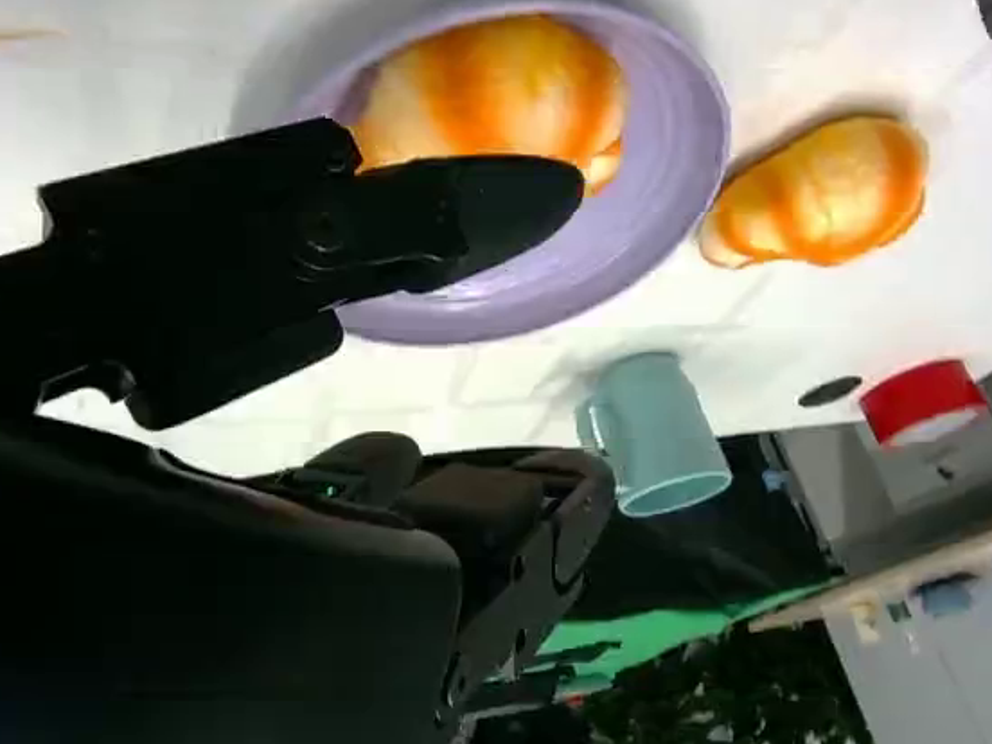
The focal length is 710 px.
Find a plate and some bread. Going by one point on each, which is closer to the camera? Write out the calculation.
Plate: pixel (656, 189), depth: about 31.5 cm
Bread: pixel (495, 88), depth: about 21.3 cm
Depths: 21.3 < 31.5
Closer: bread
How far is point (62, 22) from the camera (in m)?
0.208
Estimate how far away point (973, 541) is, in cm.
160.6
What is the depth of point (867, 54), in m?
0.285
